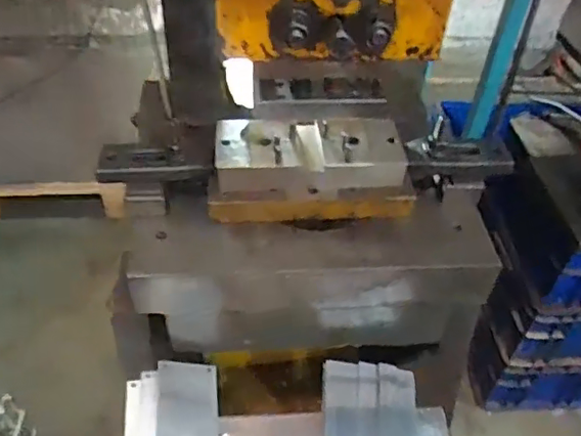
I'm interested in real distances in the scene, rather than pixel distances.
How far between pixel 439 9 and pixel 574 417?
1010mm

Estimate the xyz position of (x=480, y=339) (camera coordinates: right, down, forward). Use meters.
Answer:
(0.381, 0.243, 1.165)

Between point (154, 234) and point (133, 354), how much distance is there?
0.198m

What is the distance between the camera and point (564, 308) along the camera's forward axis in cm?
95.3

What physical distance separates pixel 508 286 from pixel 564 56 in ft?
3.713

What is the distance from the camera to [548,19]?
5.526ft

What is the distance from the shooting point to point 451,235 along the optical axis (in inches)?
23.82

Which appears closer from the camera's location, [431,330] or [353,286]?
[353,286]

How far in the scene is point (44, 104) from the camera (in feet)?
4.301

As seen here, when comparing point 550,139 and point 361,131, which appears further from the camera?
point 550,139

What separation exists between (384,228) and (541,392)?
0.793m

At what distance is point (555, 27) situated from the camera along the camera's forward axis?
1.711 m

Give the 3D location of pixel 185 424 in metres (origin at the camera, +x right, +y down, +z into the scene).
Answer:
(-0.104, 0.204, 0.574)

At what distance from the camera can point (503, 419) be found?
3.834 ft

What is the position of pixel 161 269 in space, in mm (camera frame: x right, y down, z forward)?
(-127, 51, 568)

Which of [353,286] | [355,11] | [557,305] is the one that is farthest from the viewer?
[557,305]

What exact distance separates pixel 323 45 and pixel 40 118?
106.5 cm

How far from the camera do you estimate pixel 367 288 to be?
0.557m

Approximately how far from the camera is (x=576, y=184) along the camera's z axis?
2.853 feet

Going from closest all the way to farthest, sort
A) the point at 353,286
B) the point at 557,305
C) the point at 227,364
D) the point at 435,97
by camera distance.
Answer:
the point at 353,286 < the point at 557,305 < the point at 227,364 < the point at 435,97

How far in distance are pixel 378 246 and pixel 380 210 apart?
3.6cm

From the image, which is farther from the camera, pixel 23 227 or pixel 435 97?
pixel 435 97

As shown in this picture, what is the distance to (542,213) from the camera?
3.030 ft
